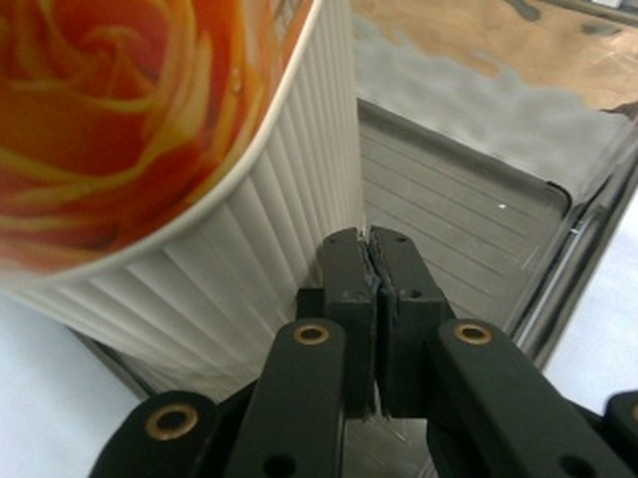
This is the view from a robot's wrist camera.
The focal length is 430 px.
Can you see the tray? -> Yes.
